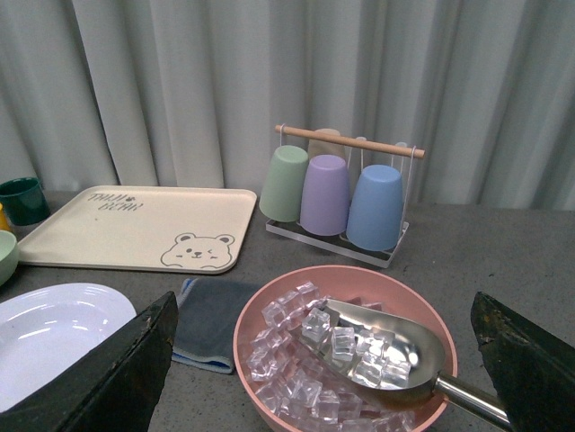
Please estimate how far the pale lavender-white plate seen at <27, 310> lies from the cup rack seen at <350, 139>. Approximately 52.2 centimetres.
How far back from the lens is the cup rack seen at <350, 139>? That's 59.2 centimetres.
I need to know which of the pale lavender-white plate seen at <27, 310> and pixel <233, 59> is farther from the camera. My answer is pixel <233, 59>.
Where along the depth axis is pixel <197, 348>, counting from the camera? Somewhere near 42.2 centimetres.
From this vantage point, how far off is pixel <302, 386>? Roughly 32.2 centimetres.
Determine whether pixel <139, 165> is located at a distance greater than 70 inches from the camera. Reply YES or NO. NO.
